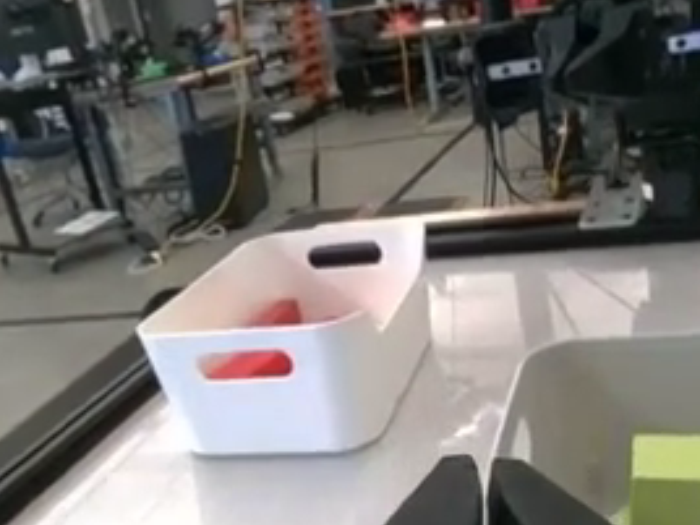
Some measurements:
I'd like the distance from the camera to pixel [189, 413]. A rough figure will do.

About 46 cm.

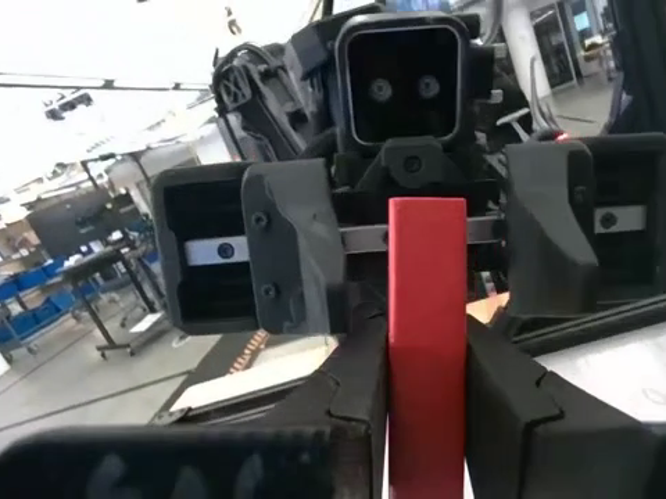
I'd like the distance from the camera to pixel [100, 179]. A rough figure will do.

About 525 cm.

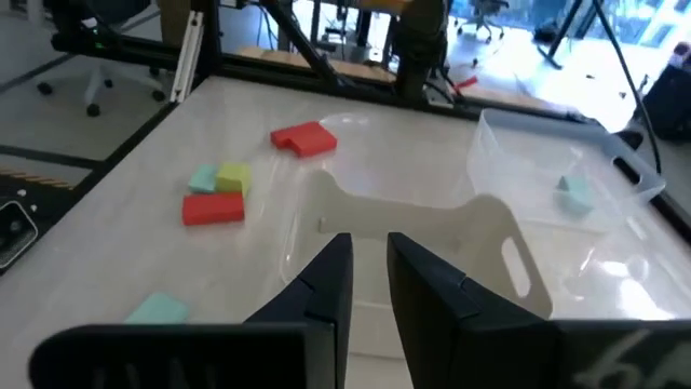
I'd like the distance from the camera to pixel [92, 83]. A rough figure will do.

About 213 cm.

